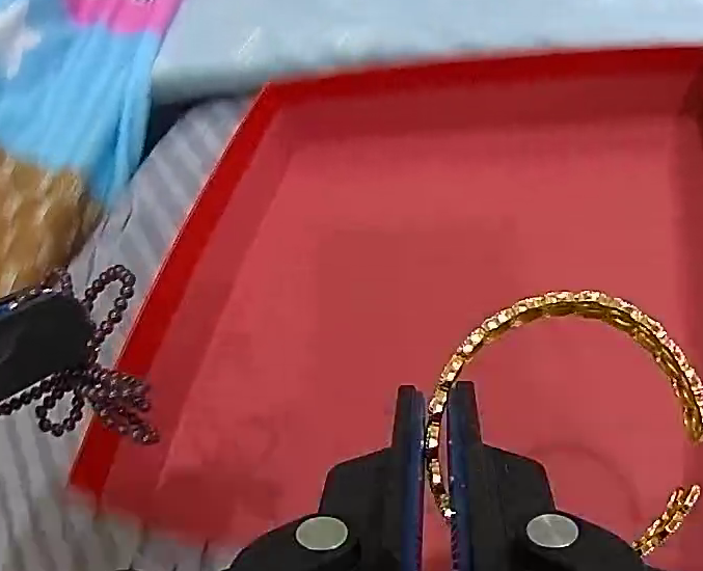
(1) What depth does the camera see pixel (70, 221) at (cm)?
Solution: 42 cm.
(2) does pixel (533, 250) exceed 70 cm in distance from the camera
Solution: No.
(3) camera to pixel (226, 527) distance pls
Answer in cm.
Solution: Pixel (226, 527) sits about 25 cm away.
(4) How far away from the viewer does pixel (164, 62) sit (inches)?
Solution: 18 in, roughly.
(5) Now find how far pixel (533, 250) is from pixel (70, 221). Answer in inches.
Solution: Estimated: 12 in.
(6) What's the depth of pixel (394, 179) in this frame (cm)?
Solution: Pixel (394, 179) sits about 33 cm away.
